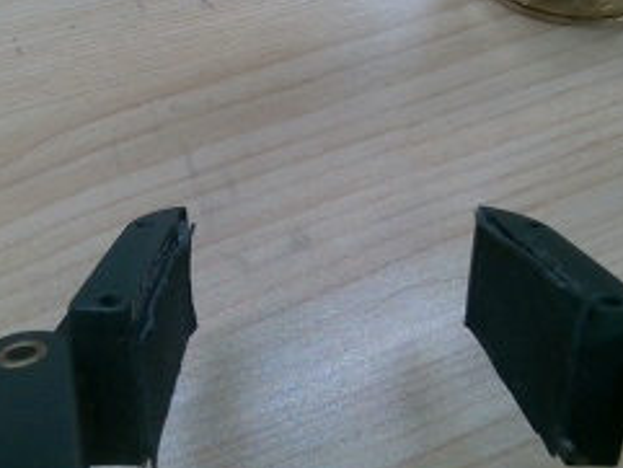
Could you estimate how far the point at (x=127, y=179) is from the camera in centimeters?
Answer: 15.3
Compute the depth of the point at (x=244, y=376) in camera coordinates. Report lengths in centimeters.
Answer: 12.9
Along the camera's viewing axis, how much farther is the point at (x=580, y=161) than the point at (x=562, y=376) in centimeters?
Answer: 8.1
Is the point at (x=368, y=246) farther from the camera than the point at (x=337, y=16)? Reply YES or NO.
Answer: NO
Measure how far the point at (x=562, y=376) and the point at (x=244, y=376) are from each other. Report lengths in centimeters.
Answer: 7.2
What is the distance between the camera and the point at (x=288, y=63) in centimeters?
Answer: 17.4
